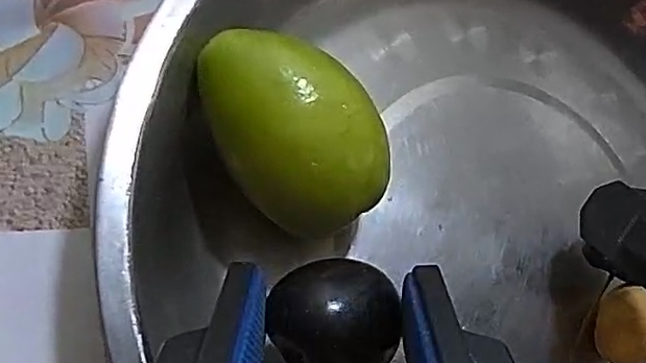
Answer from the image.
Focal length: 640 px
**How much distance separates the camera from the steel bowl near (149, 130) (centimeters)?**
Roughly 13.1 cm.

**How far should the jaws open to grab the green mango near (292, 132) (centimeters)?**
Close to 3.6 cm.

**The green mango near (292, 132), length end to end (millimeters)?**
52 mm end to end.

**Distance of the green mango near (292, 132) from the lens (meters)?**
Estimated at 0.138 m.

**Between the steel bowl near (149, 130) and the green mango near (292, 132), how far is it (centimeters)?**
approx 3.1 cm

